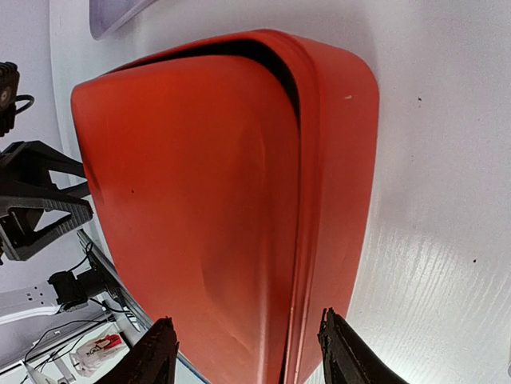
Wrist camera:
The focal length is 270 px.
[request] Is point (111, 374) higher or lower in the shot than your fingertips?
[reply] lower
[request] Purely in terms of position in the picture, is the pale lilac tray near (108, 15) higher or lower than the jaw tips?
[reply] higher
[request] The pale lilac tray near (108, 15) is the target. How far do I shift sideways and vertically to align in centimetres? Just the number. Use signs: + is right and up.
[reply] (-15.0, +15.9)
